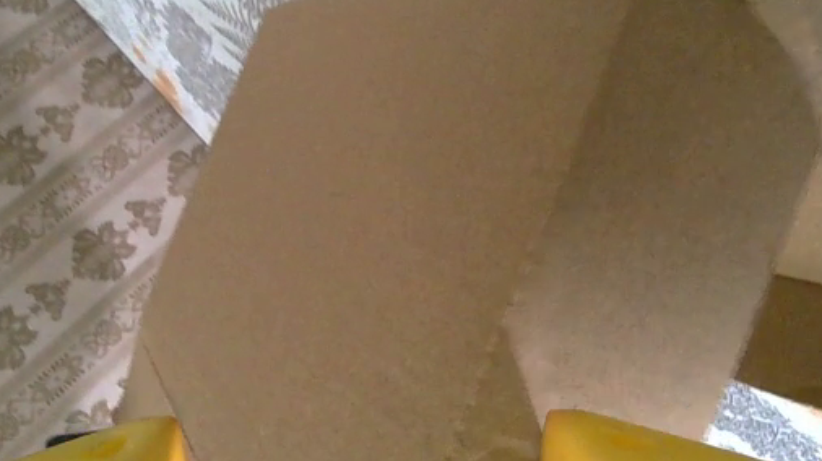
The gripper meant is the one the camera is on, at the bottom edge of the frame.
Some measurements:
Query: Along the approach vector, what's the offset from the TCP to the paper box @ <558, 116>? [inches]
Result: The paper box @ <558, 116> is 1.0 inches ahead.
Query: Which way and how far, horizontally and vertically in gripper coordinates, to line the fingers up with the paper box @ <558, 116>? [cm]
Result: Move 3.1 centimetres right and 4.2 centimetres up.
